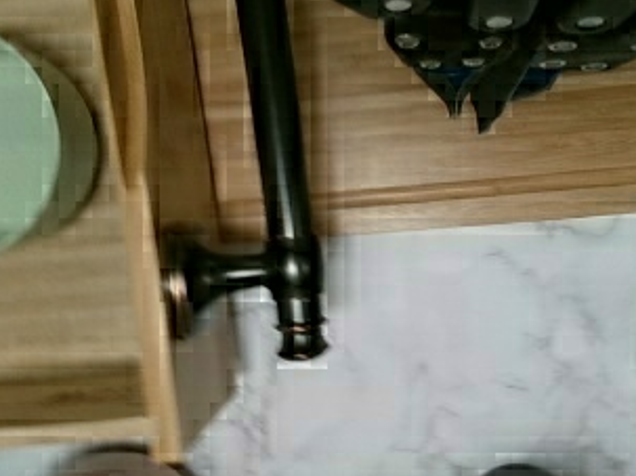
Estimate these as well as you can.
Q1. Compare the depth of the handle seen at [273, 141] and the bamboo cutting board seen at [521, 162]; which is closer to the camera?
A1. The handle

Q2. what depth is the spot at [485, 208] at
A2. 34.5 cm

Q3. Depth of the spot at [473, 361] from the viewer?
A3. 36.8 cm

Q4. i need the depth for the spot at [416, 382]
A4. 37.4 cm

Q5. what is distance of the spot at [47, 305] to the camera
A5. 36.9 cm

Q6. how far apart the spot at [416, 382] and the bamboo cutting board seen at [521, 162]
A6. 13.8 cm

Q7. Estimate depth: the spot at [429, 439].
A7. 37.6 cm

